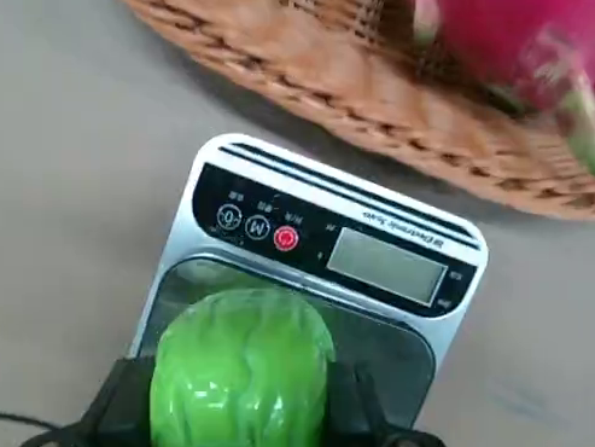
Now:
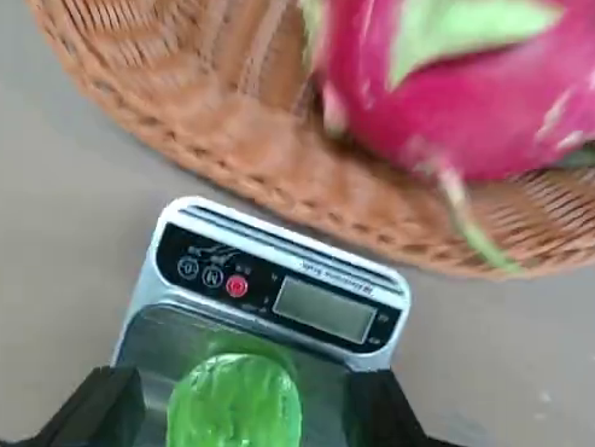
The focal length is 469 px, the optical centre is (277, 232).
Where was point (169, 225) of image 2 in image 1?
[207, 165]
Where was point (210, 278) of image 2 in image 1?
[254, 228]
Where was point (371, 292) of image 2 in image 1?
[442, 246]
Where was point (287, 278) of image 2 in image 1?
[345, 229]
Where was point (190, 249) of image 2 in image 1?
[231, 194]
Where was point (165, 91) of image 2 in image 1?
out of view
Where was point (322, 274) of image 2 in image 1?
[386, 225]
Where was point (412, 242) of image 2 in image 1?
[513, 175]
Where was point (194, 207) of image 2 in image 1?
[237, 144]
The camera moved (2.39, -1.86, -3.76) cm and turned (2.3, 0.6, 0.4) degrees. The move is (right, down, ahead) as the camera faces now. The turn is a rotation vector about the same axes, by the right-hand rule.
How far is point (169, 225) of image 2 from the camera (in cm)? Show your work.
In image 1: (207, 165)
Lens distortion: small
Corrected for the turn = (207, 165) rotated by (-2.3, -0.6, -0.4) degrees = (202, 185)
Parallax in y = 185 - 225 = -40 px
Pixels from centre = 185 - 232 = -47 px
Depth = (focal length * move down - pixels from centre * move ahead) / parallax = (469 * (-1.86) - (-47) * (-3.76)) / (-40) = (-872.34 - 176.72) / (-40) = -1049.06 / (-40) = 26.2 cm
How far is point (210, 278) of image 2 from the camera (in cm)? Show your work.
In image 1: (254, 228)
Lens distortion: small
Corrected for the turn = (254, 228) rotated by (-2.3, -0.6, -0.4) degrees = (249, 247)
Parallax in x = 249 - 210 = 39 px
Pixels from centre = 249 - 277 = -28 px
Depth = (focal length * move right - pixels from centre * move ahead) / parallax = (469 * 2.39 - (-28) * (-3.76)) / 39 = (1120.91 - 105.28) / 39 = 1015.63 / 39 = 26.0 cm
